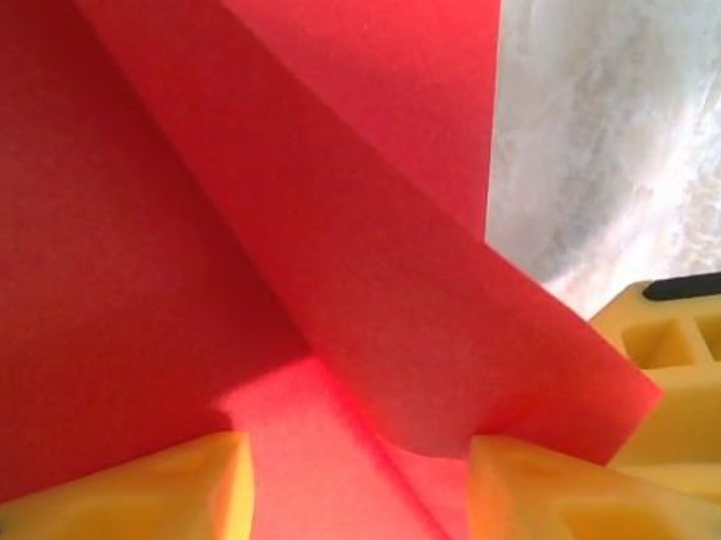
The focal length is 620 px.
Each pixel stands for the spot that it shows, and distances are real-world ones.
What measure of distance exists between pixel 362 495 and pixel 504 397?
0.04 meters

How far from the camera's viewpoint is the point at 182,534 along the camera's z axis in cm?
6.3

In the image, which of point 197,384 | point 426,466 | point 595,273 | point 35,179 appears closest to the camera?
point 35,179

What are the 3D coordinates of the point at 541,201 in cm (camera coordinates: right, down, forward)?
(4.4, -1.7, 14.9)

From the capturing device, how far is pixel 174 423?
81 mm

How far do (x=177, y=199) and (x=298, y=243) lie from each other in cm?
1.6

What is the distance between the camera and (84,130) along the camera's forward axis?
61mm

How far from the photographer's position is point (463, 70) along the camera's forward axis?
3.52 inches

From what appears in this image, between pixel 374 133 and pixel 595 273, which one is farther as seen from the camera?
pixel 595 273

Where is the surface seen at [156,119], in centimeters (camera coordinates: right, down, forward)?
(-2.3, -1.7, 6.8)

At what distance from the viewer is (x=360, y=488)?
0.11 m

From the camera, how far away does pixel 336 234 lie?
0.08m

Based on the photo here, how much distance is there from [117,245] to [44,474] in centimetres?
2.8

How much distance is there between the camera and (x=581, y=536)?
73mm

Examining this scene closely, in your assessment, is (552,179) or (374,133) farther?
(552,179)

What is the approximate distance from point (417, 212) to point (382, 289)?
0.46 inches

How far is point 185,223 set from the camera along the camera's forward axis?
2.89 inches

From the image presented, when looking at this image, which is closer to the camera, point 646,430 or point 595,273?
point 646,430

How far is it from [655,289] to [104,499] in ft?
0.28

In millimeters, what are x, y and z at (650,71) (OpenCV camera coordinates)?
(85, -58, 178)

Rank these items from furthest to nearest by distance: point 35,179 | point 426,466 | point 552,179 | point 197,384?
point 552,179
point 426,466
point 197,384
point 35,179

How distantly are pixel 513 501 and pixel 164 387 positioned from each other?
1.72 inches

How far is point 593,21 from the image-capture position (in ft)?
0.46
